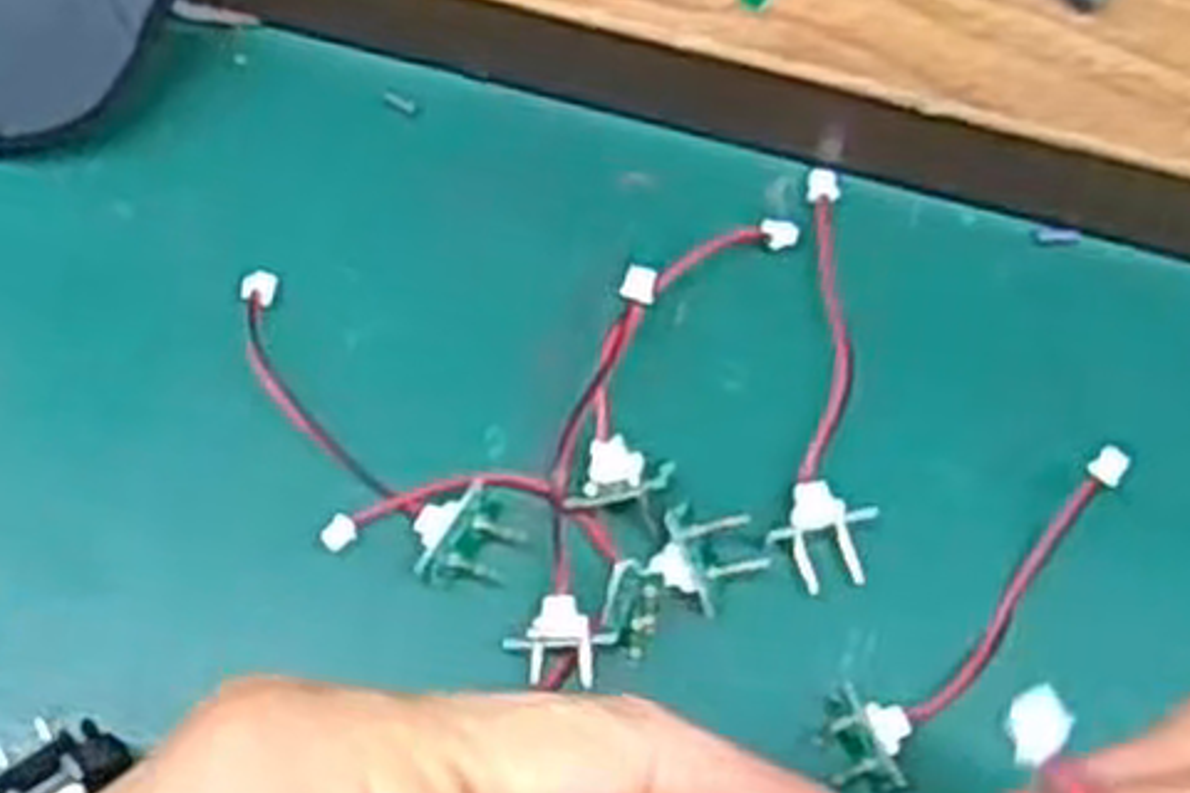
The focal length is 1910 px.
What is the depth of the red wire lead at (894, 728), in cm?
28.0
